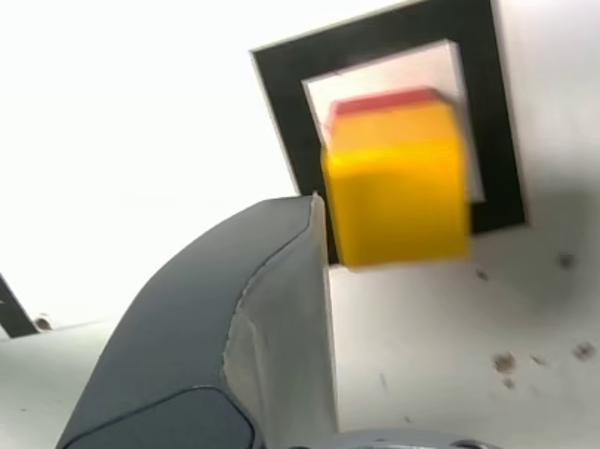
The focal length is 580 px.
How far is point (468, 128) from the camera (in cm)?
24.2
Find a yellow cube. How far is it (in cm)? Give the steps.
Position in the image: (396, 183)
Edge pixels: (326, 183), (466, 170)
Span in pixels = sqrt((466 - 326)^2 + (183 - 170)^2) = 141 px
Actual span ≈ 4.1 cm
Depth = focal length * actual span / span in pixels = 580 * 4.1 / 141 = 16.9 cm
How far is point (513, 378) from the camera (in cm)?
30.5
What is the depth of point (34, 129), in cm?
26.3
